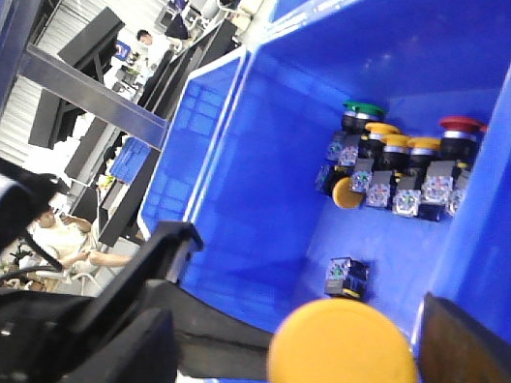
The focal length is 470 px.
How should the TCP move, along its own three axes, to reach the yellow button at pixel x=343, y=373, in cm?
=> Should be 1.0 centimeters to the right, 0.0 centimeters down and 1.2 centimeters back.
